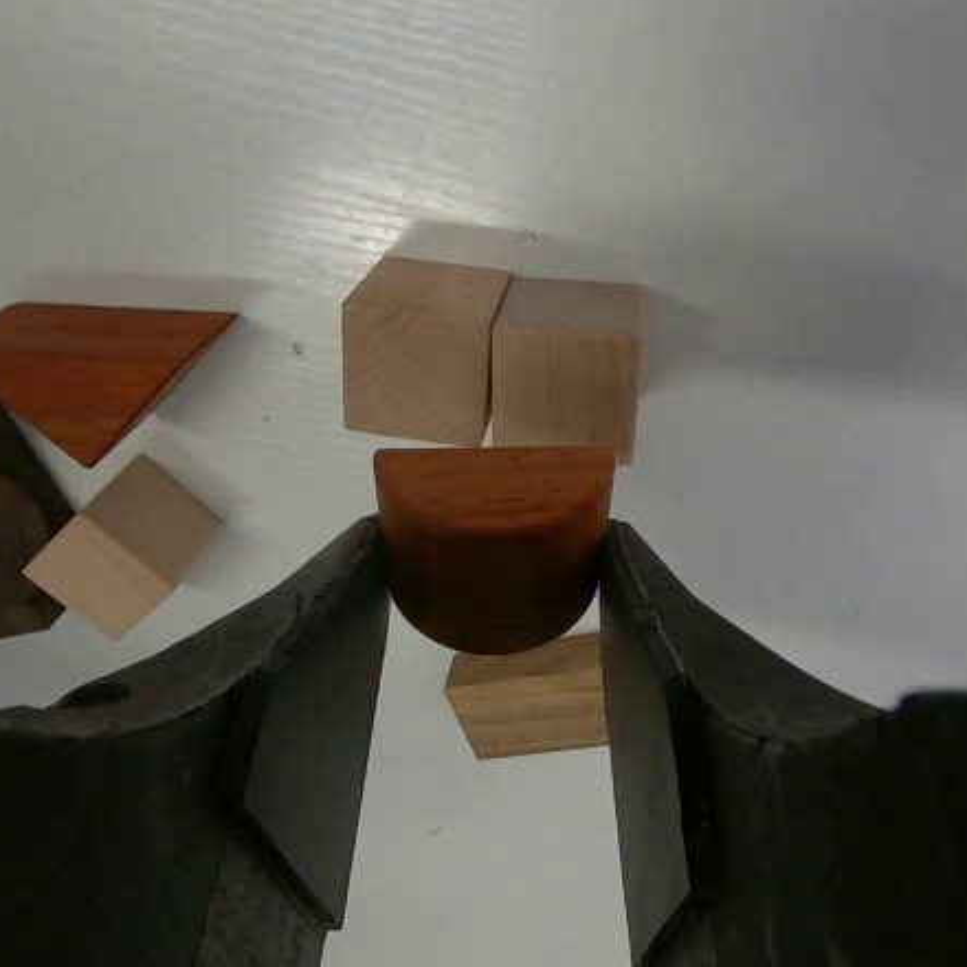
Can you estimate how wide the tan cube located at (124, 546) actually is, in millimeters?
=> I'd put it at 29 millimeters.
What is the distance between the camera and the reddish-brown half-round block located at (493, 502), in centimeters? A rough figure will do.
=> Roughly 12 centimeters from the viewpoint.
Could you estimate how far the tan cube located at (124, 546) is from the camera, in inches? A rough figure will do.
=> It's roughly 8 inches from the lens.
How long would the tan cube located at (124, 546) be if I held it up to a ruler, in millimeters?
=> Somewhere around 41 millimeters.
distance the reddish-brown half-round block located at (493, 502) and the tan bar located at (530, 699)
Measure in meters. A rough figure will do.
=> The distance is about 0.13 meters.
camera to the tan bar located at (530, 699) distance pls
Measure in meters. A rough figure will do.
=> It's about 0.24 meters away.
